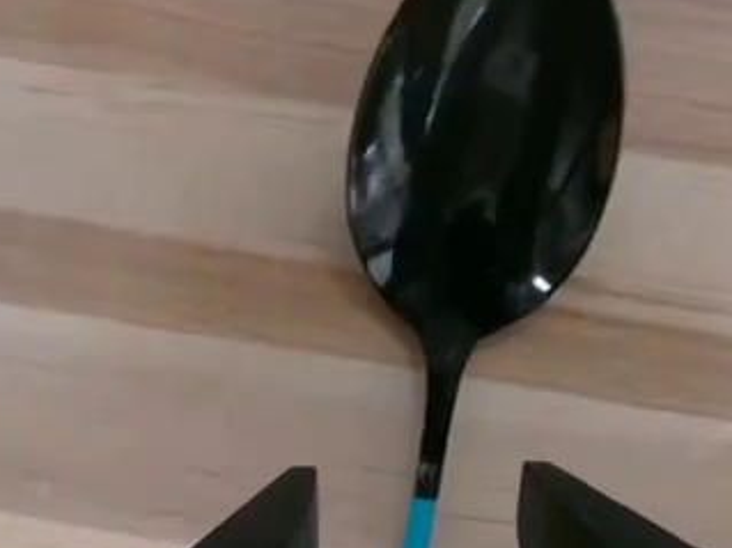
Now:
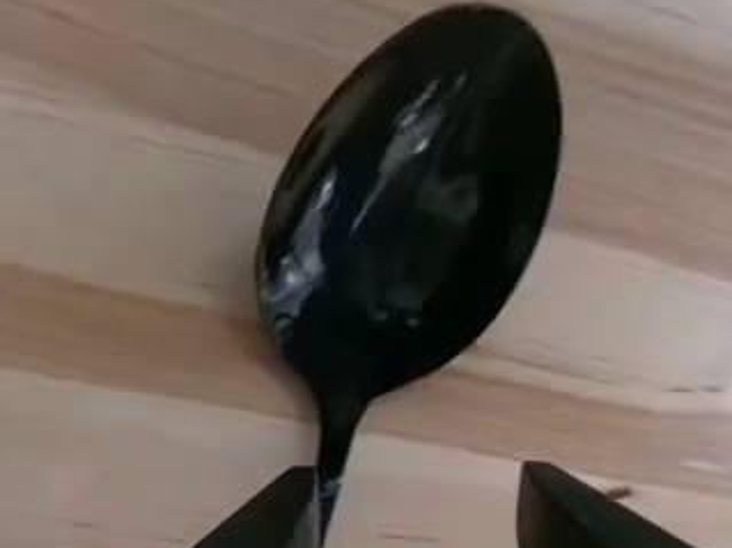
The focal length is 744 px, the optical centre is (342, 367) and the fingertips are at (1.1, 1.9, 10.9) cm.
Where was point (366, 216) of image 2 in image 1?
[436, 110]
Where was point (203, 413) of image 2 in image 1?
[320, 364]
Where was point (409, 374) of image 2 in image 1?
[509, 317]
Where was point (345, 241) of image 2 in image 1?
[420, 139]
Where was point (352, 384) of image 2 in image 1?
[453, 329]
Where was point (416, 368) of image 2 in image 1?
[516, 309]
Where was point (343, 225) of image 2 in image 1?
[416, 126]
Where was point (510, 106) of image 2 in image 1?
out of view
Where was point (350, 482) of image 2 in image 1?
[460, 434]
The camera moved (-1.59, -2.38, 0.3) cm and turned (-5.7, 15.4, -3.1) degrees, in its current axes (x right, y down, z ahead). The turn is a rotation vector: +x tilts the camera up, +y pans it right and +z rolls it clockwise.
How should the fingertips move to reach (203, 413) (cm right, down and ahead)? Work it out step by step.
Same point in image 1: (320, 364)
Lens distortion: small
Without the rotation = (320, 364) rotated by (5.7, -15.4, 3.1) degrees = (115, 281)
Parallax in y = 281 - 413 = -132 px
Pixels from centre = 281 - 367 = -86 px
Depth = (focal length * move down - pixels from centre * move ahead) / parallax = (744 * (-2.38) - (-86) * 0.3) / (-132) = (-1770.72 - (-25.8)) / (-132) = -1744.92 / (-132) = 13.2 cm
Right of the camera = (x - centre x) * depth / focal length = (203 - 342) * 13.2 / 744 = -2.5 cm
Down from the camera = (y - centre y) * depth / focal length = (413 - 367) * 13.2 / 744 = 0.8 cm
Offset = (right, down, depth) - fingertips = (-2.5, 0.8, 13.2) - (1.1, 1.9, 10.9) = (-3.6, -1.1, 2.3) cm
Between the fingers? no
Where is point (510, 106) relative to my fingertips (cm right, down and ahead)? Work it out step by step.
Same point in image 1: out of view, so can't triangulate
Estimated depth: about 9.5 cm
Right of the camera = (x - centre x) * depth / focal length = (510 - 342) * 9.5 / 744 = 2.1 cm
Down from the camera = (y - centre y) * depth / focal length = (106 - 367) * 9.5 / 744 = -3.3 cm
Offset = (right, down, depth) - fingertips = (2.1, -3.3, 9.5) - (1.1, 1.9, 10.9) = (1.0, -5.2, -1.4) cm
Between the fingers? no
